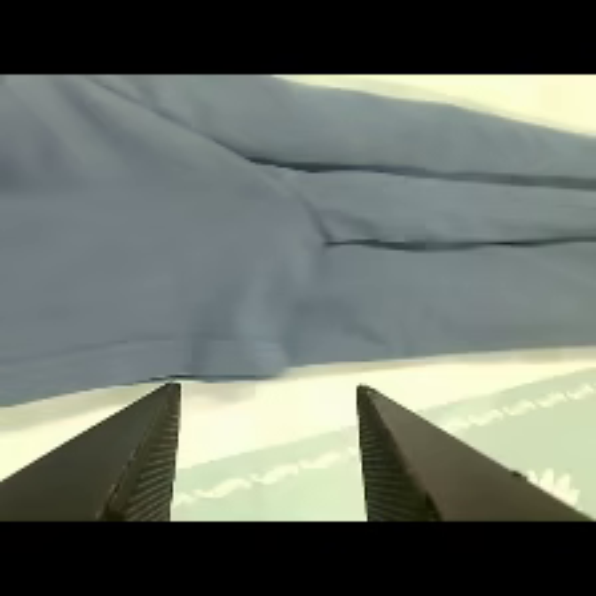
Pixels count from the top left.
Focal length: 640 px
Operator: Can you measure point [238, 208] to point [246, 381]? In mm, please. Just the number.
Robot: 99
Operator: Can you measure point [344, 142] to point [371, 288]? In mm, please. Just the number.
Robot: 92
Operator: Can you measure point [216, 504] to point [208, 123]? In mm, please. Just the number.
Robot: 215
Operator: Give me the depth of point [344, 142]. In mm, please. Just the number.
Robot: 386
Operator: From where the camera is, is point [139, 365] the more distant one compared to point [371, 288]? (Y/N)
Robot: N
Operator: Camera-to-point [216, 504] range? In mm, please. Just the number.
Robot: 370
